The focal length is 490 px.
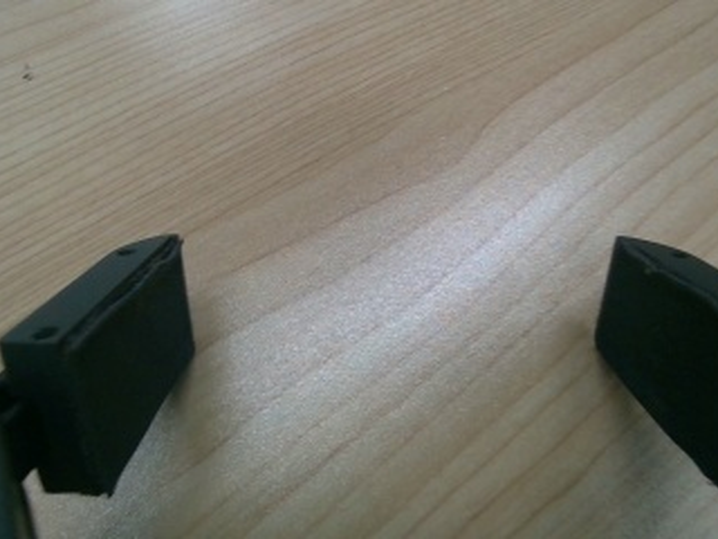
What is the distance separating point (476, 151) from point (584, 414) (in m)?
0.065

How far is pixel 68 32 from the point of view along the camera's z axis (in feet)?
0.449

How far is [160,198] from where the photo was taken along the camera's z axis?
114 mm

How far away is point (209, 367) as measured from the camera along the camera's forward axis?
0.322 ft

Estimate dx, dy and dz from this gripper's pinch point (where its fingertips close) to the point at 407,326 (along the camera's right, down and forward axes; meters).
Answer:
(-0.001, 0.004, -0.012)

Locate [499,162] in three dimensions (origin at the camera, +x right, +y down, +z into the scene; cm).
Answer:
(3.4, -2.6, 11.9)

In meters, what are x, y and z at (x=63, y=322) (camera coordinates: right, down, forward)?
(-0.038, 0.007, 0.063)

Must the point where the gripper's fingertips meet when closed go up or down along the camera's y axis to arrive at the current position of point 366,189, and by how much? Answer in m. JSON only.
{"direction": "up", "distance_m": 0.026}

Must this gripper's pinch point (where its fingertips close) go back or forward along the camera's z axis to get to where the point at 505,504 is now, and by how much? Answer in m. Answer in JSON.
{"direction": "back", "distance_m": 0.025}

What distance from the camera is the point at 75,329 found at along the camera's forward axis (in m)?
0.062

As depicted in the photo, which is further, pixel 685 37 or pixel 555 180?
pixel 685 37

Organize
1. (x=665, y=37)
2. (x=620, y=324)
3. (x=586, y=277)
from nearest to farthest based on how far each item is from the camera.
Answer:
(x=620, y=324)
(x=586, y=277)
(x=665, y=37)

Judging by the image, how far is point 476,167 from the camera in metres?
0.118

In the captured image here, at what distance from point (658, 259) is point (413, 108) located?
0.071 metres

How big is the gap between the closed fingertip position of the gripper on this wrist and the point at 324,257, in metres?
0.022

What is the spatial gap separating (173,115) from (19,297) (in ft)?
0.183

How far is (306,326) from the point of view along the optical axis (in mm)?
102

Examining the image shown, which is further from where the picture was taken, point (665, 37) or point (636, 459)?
point (665, 37)

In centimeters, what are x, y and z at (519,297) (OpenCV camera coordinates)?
(3.5, 0.6, 10.4)

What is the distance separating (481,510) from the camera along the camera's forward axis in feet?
0.287

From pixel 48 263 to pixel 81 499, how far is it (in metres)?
0.051

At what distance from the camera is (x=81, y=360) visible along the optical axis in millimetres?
62

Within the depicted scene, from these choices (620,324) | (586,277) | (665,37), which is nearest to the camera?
(620,324)

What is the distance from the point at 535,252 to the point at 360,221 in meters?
0.040

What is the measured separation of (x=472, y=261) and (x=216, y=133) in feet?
0.231

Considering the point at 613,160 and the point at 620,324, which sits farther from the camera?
the point at 613,160

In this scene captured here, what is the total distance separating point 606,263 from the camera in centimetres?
10.8
